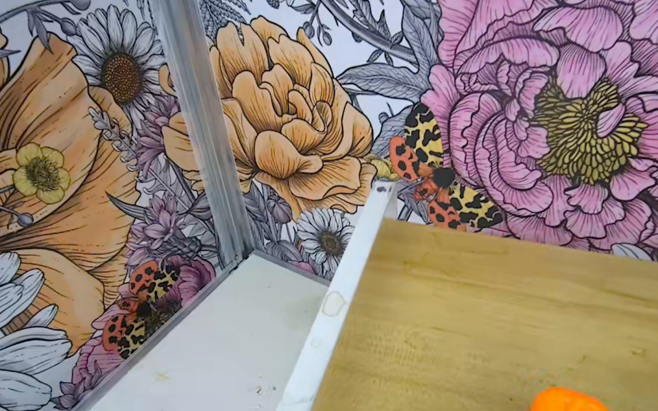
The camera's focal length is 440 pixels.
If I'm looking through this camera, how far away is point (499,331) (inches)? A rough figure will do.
8
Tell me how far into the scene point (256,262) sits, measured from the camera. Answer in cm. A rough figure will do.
75
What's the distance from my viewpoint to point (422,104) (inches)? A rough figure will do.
19
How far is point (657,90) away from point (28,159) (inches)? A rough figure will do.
24
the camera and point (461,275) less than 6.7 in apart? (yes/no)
No.
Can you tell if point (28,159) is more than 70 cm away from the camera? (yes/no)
No.
